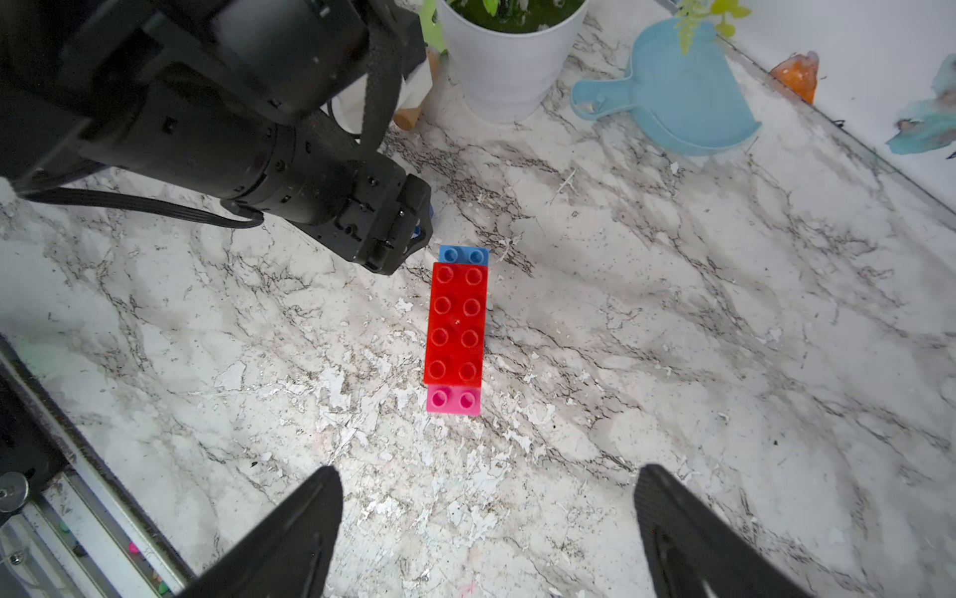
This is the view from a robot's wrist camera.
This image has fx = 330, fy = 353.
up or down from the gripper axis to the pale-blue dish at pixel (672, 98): Up.
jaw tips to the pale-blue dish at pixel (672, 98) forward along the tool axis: 34 centimeters.
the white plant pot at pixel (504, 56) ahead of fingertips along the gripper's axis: 24 centimeters.
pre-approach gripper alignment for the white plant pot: Right: 2 centimeters, up: 13 centimeters.
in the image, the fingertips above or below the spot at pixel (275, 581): Above.
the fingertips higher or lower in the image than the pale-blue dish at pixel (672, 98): Lower.
